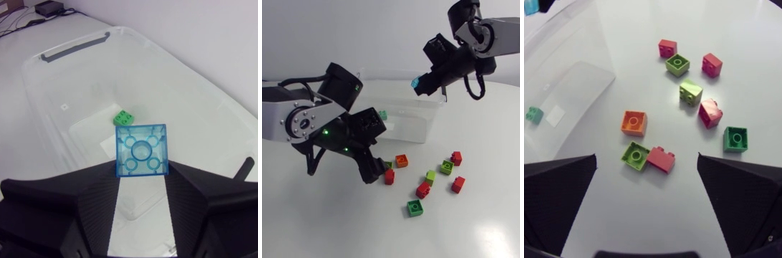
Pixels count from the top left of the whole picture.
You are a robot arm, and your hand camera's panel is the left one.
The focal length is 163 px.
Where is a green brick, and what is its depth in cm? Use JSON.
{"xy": [124, 117], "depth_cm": 32.8}
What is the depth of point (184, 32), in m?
0.444
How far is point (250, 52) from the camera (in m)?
0.343
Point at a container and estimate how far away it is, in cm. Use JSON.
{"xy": [76, 46], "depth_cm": 21.9}
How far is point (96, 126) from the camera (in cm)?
33.4
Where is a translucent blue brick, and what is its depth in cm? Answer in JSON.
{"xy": [141, 149], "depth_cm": 10.0}
